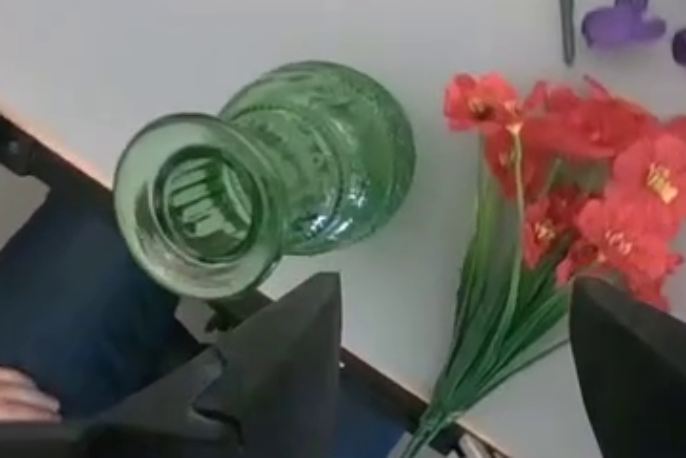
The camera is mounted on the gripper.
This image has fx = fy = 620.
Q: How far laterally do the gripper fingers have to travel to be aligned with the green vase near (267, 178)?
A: 4.5 cm to the left
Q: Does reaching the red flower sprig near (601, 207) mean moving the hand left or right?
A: right
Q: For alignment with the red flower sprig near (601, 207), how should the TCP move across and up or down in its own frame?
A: 5.9 cm to the right, 2.6 cm down
